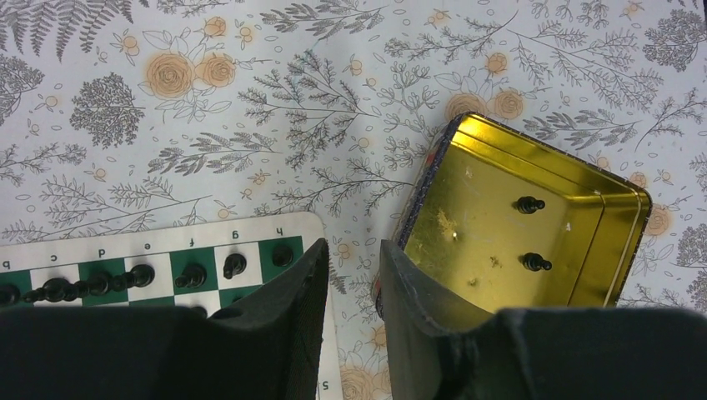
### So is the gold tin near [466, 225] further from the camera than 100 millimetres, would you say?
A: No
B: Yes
B

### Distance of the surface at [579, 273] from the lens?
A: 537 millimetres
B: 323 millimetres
B

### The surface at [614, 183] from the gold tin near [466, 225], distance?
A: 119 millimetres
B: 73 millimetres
A

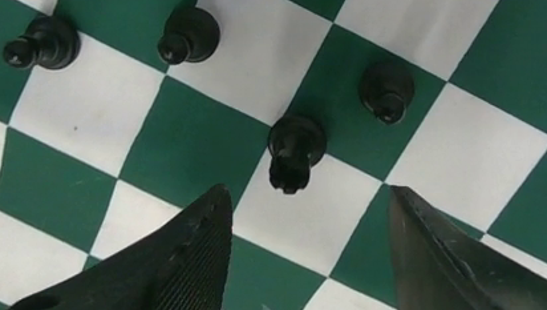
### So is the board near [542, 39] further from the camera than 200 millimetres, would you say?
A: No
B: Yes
A

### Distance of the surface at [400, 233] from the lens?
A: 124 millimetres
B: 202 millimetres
A

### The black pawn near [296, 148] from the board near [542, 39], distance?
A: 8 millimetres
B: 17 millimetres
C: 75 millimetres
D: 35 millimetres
C

